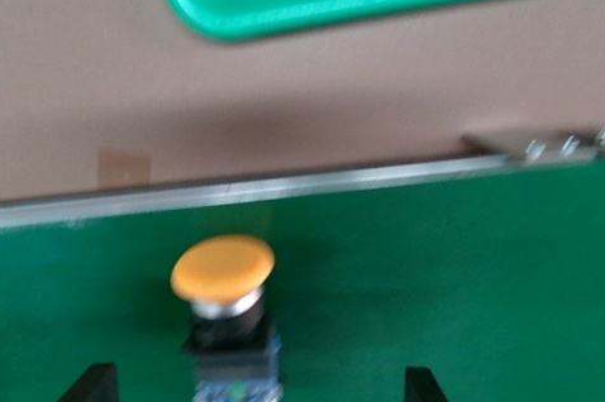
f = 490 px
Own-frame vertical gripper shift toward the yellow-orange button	up
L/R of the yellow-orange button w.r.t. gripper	left
